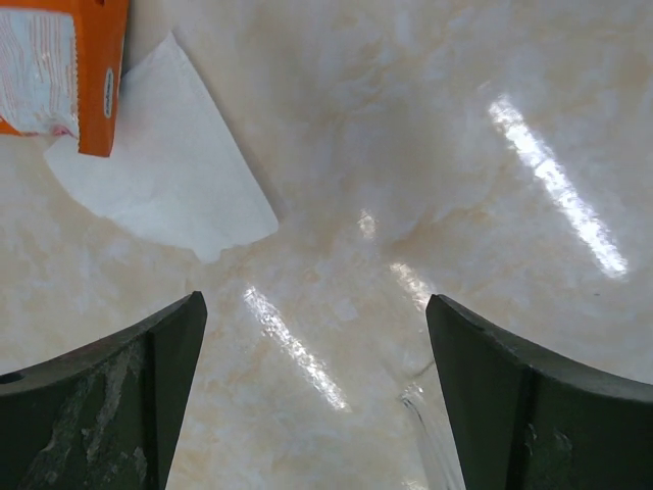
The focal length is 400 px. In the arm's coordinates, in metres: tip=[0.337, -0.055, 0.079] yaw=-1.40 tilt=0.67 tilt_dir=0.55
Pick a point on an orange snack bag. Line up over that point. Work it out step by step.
Orange snack bag: pixel (59, 45)
Spot straight below the gripper: (354, 254)
Error right in the picture ≈ -0.134 m
Error up in the picture ≈ 0.101 m
Picture right, in the arm's axes = (cos(yaw), sin(yaw)) = (cos(-1.40), sin(-1.40)) = (0.170, -0.985)
Picture up, in the arm's axes = (-sin(yaw), cos(yaw)) = (0.985, 0.170)
Move = error right × picture right + error up × picture up = -0.134 × (0.170, -0.985) + 0.101 × (0.985, 0.170) = (0.077, 0.149) m
New position = tip + move = (0.337, -0.055) + (0.077, 0.149) = (0.414, 0.094) m
Distance to move = √(0.077² + 0.149²) = 0.168 m
Lined up already (within 0.02 m)? 0.168 ≥ 0.02, so no
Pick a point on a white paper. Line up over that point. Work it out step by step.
White paper: pixel (176, 183)
Spot straight below the gripper: (354, 254)
Error right in the picture ≈ -0.100 m
Error up in the picture ≈ 0.036 m
Picture right, in the arm's axes = (cos(yaw), sin(yaw)) = (cos(-1.40), sin(-1.40)) = (0.170, -0.985)
Picture up, in the arm's axes = (-sin(yaw), cos(yaw)) = (0.985, 0.170)
Move = error right × picture right + error up × picture up = -0.100 × (0.170, -0.985) + 0.036 × (0.985, 0.170) = (0.018, 0.105) m
New position = tip + move = (0.337, -0.055) + (0.018, 0.105) = (0.355, 0.050) m
Distance to move = √(0.018² + 0.105²) = 0.107 m
Lined up already (within 0.02 m)? 0.107 ≥ 0.02, so no
